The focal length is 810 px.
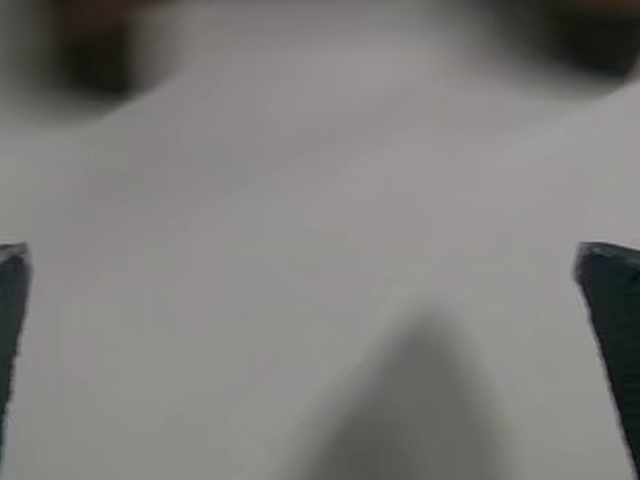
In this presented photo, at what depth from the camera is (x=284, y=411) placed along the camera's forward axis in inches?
4.42

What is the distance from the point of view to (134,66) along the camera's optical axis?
137mm

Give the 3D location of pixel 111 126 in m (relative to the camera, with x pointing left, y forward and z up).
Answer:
(0.036, 0.135, 0.020)

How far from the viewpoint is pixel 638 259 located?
0.317 feet

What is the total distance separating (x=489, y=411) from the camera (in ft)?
0.377

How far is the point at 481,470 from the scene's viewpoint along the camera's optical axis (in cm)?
11.0

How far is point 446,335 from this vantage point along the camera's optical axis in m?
0.120

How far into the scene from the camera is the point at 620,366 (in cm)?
9.8

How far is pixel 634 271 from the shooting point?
0.311 feet

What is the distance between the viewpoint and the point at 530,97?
15.1 cm
